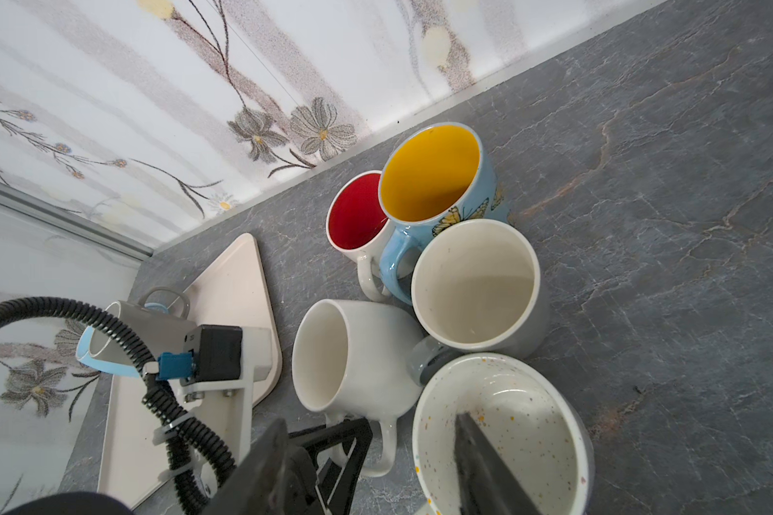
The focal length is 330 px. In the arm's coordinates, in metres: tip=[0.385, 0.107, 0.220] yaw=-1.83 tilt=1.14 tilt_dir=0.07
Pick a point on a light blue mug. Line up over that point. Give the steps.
Light blue mug: at (438, 187)
Spot straight below the gripper: (530, 459)
Offset right in the picture ≈ -0.011 m
Offset up in the picture ≈ 0.191 m
Picture right, in the arm's axes = (cos(yaw), sin(yaw)) = (cos(-1.83), sin(-1.83)) = (-0.256, -0.967)
Picture up, in the arm's axes = (-sin(yaw), cos(yaw)) = (0.967, -0.256)
Move = offset right × picture right + offset up × picture up = -0.011 × (-0.256, -0.967) + 0.191 × (0.967, -0.256) = (0.188, -0.038) m
Goal = tip + move = (0.385, 0.107) + (0.188, -0.038) = (0.573, 0.069) m
Length of the move = √(0.188² + (-0.038)²) = 0.192 m
Already lined up (within 0.02 m)? 0.192 ≥ 0.02, so no
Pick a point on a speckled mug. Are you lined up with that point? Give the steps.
Speckled mug: at (527, 420)
Spot straight below the gripper: (530, 459)
Offset right in the picture ≈ 0.004 m
Offset up in the picture ≈ 0.023 m
Picture right, in the arm's axes = (cos(yaw), sin(yaw)) = (cos(-1.83), sin(-1.83)) = (-0.256, -0.967)
Picture up, in the arm's axes = (-sin(yaw), cos(yaw)) = (0.967, -0.256)
Move = offset right × picture right + offset up × picture up = 0.004 × (-0.256, -0.967) + 0.023 × (0.967, -0.256) = (0.021, -0.010) m
Goal = tip + move = (0.385, 0.107) + (0.021, -0.010) = (0.406, 0.097) m
Length of the move = √(0.021² + (-0.010)²) = 0.023 m
Lined up (within 0.02 m)? 0.023 ≥ 0.02, so no
